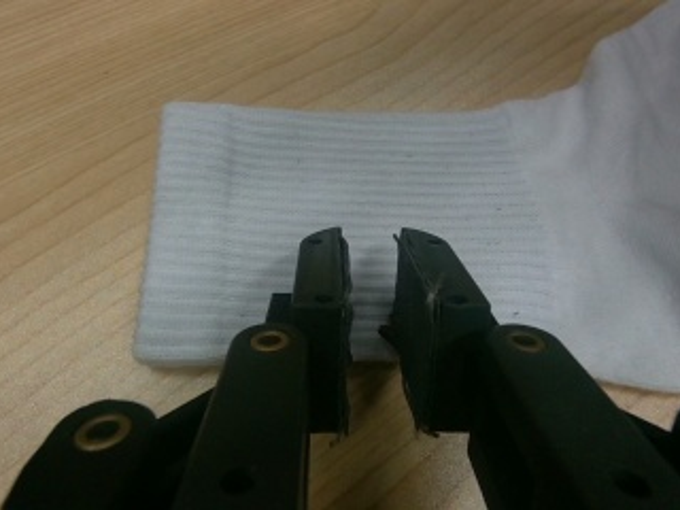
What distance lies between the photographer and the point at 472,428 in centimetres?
7.5

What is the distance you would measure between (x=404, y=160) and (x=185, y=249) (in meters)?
0.065

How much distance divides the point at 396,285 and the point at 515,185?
0.056 meters

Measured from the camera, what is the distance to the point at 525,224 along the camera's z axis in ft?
0.403

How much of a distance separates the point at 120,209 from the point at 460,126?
99 mm

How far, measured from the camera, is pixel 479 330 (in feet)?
0.240

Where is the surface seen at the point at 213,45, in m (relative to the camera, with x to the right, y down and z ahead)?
(-0.041, -0.068, 0.149)

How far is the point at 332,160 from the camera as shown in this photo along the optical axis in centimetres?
13.0

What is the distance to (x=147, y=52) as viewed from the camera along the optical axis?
14.7 cm

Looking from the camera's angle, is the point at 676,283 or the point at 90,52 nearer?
the point at 676,283

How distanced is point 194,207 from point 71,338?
44mm

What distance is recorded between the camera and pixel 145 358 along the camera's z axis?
0.347 ft

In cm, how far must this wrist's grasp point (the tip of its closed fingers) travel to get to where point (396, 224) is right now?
2.0

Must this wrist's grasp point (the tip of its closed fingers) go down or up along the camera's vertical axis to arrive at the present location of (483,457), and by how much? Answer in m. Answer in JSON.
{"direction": "down", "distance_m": 0.023}

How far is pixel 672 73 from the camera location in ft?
0.476

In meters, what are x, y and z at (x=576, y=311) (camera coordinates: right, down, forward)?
(0.058, 0.014, 0.114)

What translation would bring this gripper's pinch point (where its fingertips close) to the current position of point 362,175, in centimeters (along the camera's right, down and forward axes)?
(0.0, -3.0, 1.5)

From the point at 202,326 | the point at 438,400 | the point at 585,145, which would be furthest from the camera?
the point at 585,145

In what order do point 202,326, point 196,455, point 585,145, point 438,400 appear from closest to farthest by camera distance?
point 196,455, point 438,400, point 202,326, point 585,145

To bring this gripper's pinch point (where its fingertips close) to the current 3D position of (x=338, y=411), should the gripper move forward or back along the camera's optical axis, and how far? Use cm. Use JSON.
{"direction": "back", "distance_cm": 3.7}

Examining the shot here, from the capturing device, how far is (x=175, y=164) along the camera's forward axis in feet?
0.410

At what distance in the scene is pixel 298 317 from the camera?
0.073 m

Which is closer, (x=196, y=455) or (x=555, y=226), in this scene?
(x=196, y=455)

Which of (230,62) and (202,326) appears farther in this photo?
(230,62)

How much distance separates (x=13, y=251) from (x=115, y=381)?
4.6cm

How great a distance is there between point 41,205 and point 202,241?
4.7 centimetres

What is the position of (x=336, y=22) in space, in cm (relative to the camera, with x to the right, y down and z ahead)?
(-0.1, -7.9, 15.5)
